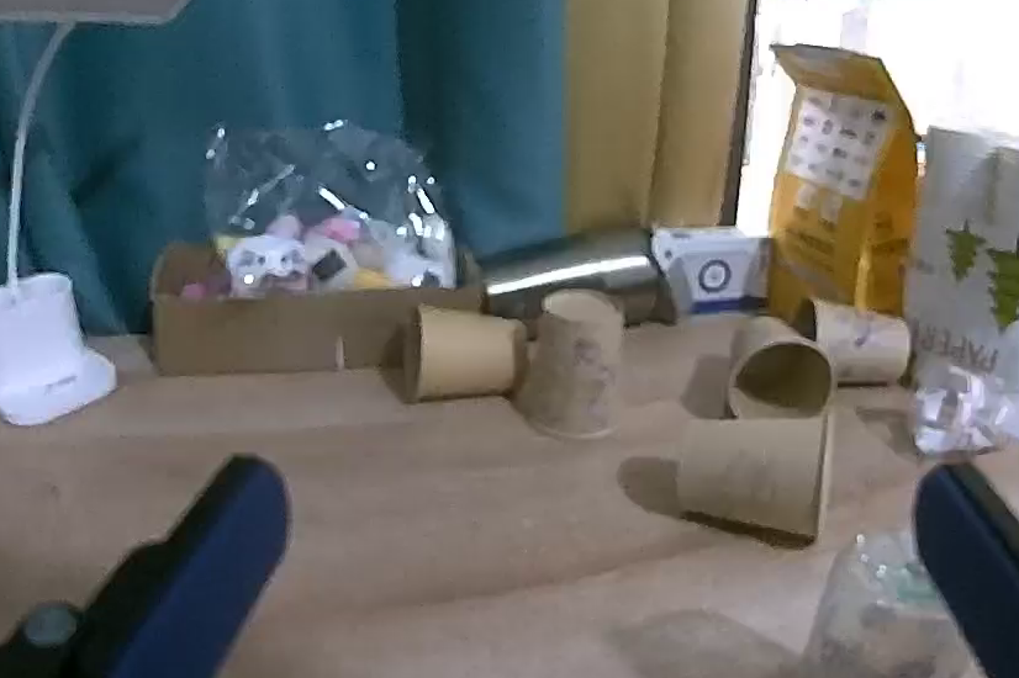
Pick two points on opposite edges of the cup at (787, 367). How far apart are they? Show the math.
Real size ≈ 7.5 cm
Endpoints: (731, 366), (833, 368)
Size in pixels = √((833 − 731)² + (368 − 366)²) = 102 px
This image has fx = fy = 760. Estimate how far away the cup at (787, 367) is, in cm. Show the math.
Depth = focal length × real size / size in pixels = 760 × 7.5 / 102 = 55.9 cm
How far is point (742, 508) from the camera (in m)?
0.401
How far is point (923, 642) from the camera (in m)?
0.211
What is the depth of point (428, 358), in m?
0.506
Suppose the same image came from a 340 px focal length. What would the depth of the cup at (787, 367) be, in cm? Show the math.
Depth = focal length × real size / size in pixels = 340 × 7.5 / 102 = 25.0 cm
